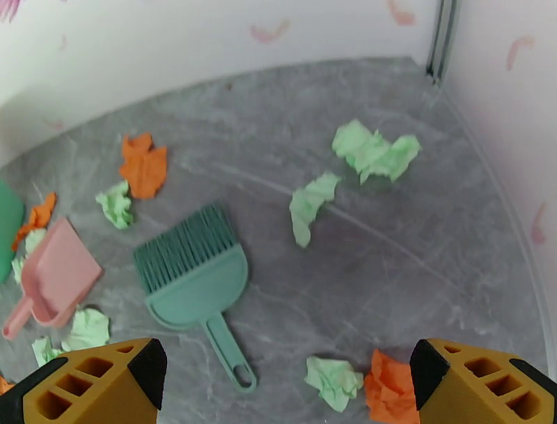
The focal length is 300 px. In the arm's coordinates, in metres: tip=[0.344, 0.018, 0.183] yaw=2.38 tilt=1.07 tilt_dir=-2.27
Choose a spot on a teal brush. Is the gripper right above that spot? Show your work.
Teal brush: at (195, 271)
Going straight down, the gripper lands at: (310, 374)
Gap right in the picture ~ -0.114 m
Gap up in the picture ~ 0.102 m
Picture right, in the arm's axes = (cos(yaw), sin(yaw)) = (cos(2.38), sin(2.38)) = (-0.724, 0.690)
Picture up, in the arm's axes = (-sin(yaw), cos(yaw)) = (-0.690, -0.724)
Move = gap right * picture right + gap up * picture up = -0.114 * (-0.724, 0.690) + 0.102 * (-0.690, -0.724) = (0.012, -0.153) m
Target = tip + move = (0.344, 0.018) + (0.012, -0.153) = (0.356, -0.135) m
Length of the move = sqrt(0.012**2 + (-0.153)**2) = 0.153 m
Lined up (within 0.02 m)? 0.153 >= 0.02, so no
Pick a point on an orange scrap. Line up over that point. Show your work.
Orange scrap: at (143, 164)
Going straight down, the gripper lands at: (310, 374)
Gap right in the picture ~ -0.204 m
Gap up in the picture ~ 0.238 m
Picture right, in the arm's axes = (cos(yaw), sin(yaw)) = (cos(2.38), sin(2.38)) = (-0.724, 0.690)
Picture up, in the arm's axes = (-sin(yaw), cos(yaw)) = (-0.690, -0.724)
Move = gap right * picture right + gap up * picture up = -0.204 * (-0.724, 0.690) + 0.238 * (-0.690, -0.724) = (-0.017, -0.313) m
Target = tip + move = (0.344, 0.018) + (-0.017, -0.313) = (0.327, -0.295) m
Length of the move = sqrt((-0.017)**2 + (-0.313)**2) = 0.313 m
Lined up before moving (within 0.02 m)? 0.313 >= 0.02, so no
